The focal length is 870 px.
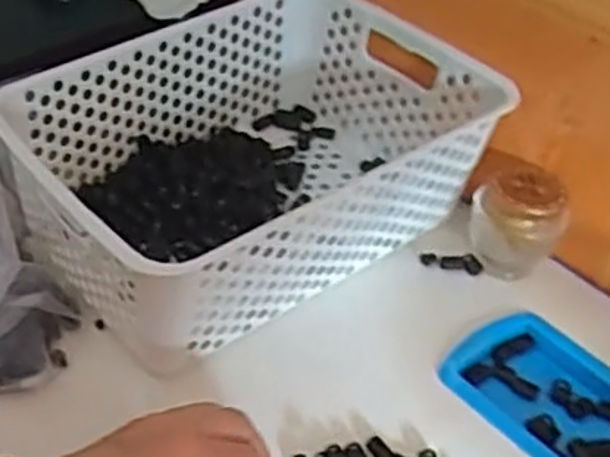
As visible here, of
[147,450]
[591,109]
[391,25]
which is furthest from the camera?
[391,25]

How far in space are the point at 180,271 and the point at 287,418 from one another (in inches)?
5.06

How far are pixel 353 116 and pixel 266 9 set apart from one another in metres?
0.116

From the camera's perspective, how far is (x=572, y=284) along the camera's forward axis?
2.174 feet

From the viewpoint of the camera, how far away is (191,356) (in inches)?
21.20

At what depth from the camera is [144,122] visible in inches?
26.42

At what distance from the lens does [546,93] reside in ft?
2.112

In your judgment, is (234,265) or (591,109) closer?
(234,265)

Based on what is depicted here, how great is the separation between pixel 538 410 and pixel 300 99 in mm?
325

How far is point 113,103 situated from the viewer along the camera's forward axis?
64.2 centimetres

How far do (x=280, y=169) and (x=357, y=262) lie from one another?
0.406 ft

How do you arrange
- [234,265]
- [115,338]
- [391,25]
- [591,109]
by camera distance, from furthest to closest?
[391,25], [591,109], [115,338], [234,265]

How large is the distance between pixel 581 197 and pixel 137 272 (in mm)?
341

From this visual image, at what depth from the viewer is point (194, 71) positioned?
691 mm

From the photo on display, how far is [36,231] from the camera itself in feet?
1.969

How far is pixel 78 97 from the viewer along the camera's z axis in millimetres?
616

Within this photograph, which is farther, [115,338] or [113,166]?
[113,166]

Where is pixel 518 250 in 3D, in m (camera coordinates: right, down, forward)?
(0.142, 0.014, 0.656)

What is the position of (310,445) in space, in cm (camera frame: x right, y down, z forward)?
(0.0, 12.3, 51.3)

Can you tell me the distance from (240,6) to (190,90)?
8.0 centimetres

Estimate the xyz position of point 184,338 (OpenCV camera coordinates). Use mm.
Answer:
(-72, 65, 515)

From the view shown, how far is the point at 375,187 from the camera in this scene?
561 millimetres
